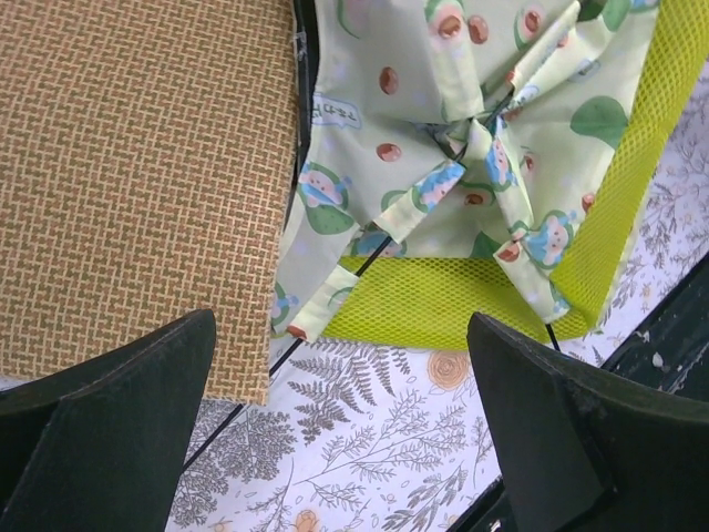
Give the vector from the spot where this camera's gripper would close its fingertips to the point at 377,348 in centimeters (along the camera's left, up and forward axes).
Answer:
(-2.8, -4.8, 21.4)

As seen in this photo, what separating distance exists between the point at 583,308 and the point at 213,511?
0.322 m

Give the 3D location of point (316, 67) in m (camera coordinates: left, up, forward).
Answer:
(0.020, 0.136, 0.290)

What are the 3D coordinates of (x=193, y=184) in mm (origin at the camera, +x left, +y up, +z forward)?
(98, 55, 278)

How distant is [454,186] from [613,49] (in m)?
0.145

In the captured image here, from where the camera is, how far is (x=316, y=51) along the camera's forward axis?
289 millimetres

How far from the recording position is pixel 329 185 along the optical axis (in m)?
0.298

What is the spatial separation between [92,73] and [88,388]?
28.8 centimetres

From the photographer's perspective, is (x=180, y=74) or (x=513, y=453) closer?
(x=513, y=453)

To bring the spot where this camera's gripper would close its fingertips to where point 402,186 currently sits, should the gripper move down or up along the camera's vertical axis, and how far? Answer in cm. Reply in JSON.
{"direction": "up", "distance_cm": 7.4}

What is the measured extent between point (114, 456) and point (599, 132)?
0.334m

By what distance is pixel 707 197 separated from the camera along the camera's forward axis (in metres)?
0.463

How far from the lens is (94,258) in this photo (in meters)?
0.271

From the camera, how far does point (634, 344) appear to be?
1.450 ft

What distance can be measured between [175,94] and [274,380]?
219 millimetres

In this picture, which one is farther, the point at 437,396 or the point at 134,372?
the point at 437,396

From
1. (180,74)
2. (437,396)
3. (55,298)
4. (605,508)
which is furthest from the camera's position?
(437,396)

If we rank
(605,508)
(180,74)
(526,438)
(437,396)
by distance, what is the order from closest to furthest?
(605,508), (526,438), (180,74), (437,396)

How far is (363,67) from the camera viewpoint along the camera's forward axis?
10.93 inches

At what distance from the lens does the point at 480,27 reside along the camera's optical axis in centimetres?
27.4

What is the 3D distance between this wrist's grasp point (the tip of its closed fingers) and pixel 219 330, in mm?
151

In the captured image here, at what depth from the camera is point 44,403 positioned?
0.227ft

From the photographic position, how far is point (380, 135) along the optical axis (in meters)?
0.293

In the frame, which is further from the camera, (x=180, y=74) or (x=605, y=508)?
(x=180, y=74)

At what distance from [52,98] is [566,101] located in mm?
350

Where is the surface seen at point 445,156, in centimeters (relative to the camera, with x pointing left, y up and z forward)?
(-6.8, 7.7, 29.6)

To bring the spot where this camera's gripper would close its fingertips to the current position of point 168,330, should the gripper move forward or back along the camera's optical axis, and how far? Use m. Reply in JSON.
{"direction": "back", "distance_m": 0.030}
